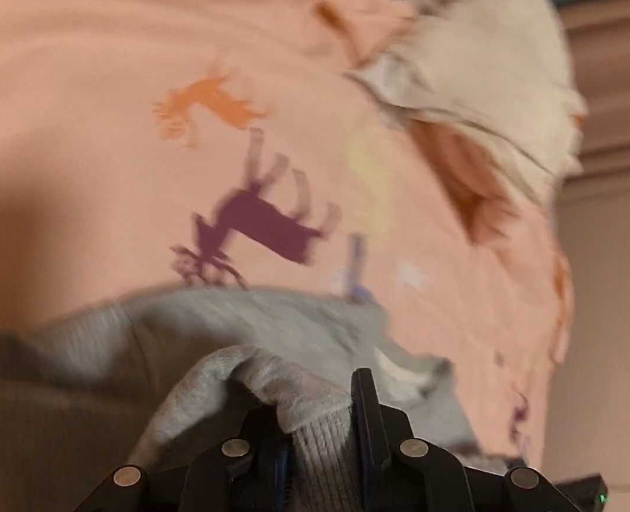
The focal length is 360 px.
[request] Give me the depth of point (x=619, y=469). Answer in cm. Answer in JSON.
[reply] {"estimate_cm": 74.0}
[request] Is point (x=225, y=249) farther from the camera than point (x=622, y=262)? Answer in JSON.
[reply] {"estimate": false}
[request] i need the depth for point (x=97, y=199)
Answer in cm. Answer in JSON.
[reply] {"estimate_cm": 13.5}
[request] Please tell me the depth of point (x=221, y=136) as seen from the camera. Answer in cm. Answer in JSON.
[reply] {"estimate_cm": 19.3}
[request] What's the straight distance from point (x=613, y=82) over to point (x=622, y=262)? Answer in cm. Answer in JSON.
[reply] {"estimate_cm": 73.9}
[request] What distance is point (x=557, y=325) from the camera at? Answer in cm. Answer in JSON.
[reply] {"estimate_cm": 74.1}
